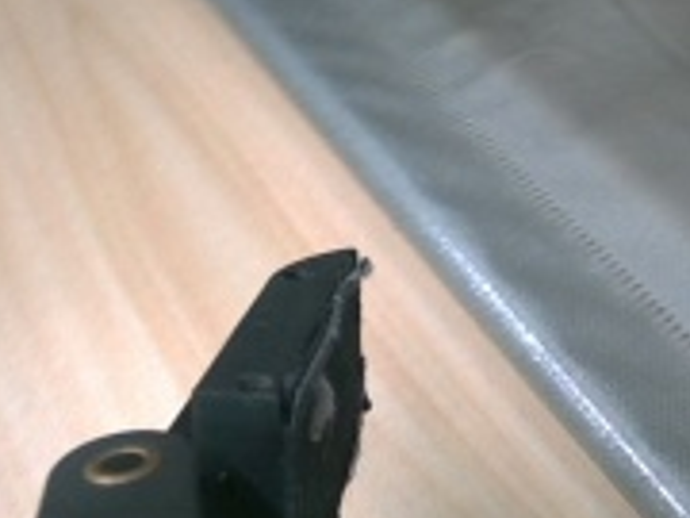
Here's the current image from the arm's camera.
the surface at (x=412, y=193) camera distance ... 18.3 centimeters
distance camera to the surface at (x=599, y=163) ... 17.8 centimeters
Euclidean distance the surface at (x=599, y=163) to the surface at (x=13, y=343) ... 12.8 centimeters
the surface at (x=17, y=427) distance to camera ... 16.6 centimeters
